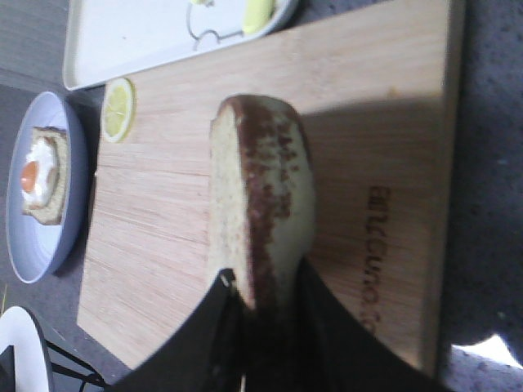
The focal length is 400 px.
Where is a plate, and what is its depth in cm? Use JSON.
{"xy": [38, 247], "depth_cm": 52.2}
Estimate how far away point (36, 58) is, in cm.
62.0
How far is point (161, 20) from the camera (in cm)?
36.5
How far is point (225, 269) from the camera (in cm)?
11.0
